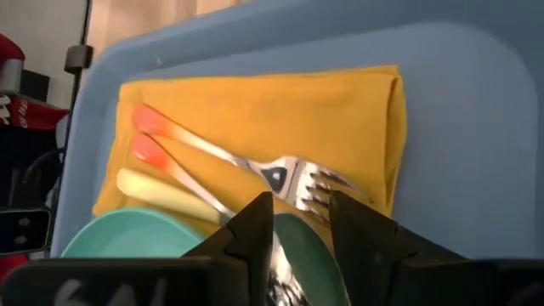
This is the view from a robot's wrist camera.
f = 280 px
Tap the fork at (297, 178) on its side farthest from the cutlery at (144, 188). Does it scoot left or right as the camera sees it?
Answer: Left
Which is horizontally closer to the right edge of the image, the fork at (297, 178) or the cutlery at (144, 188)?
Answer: The fork
